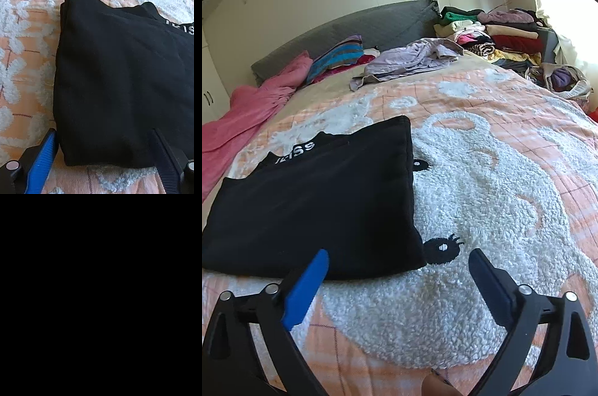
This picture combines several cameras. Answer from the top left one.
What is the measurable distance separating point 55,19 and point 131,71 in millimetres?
131

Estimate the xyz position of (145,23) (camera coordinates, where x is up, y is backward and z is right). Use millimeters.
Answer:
(104, -225, 69)

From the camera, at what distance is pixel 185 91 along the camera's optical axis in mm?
165

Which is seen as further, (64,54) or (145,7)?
(145,7)

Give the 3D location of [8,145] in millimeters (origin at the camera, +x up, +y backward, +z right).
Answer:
(-40, -124, -72)

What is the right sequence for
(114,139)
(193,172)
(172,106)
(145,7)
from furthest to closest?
(145,7), (172,106), (114,139), (193,172)

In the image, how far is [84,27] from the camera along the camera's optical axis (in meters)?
0.164

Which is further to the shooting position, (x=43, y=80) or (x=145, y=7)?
(x=145, y=7)

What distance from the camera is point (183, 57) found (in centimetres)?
19.8

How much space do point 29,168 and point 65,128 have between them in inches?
1.67

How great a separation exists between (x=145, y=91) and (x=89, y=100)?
54 mm

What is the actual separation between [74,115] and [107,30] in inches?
4.13

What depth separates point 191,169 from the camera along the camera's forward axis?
6.8 centimetres

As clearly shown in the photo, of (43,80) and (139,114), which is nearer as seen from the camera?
(139,114)

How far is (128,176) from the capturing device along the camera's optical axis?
0.134 m

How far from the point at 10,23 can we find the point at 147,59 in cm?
17.4

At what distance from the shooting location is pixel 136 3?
30.9cm

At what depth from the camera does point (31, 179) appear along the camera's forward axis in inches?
2.77

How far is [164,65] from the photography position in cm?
17.6

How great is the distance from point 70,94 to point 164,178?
86 mm

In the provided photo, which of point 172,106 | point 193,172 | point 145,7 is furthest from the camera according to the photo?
point 145,7

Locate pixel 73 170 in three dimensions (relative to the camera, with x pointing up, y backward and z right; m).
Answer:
(-0.057, -0.127, -0.018)

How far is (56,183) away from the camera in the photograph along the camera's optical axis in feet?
0.387
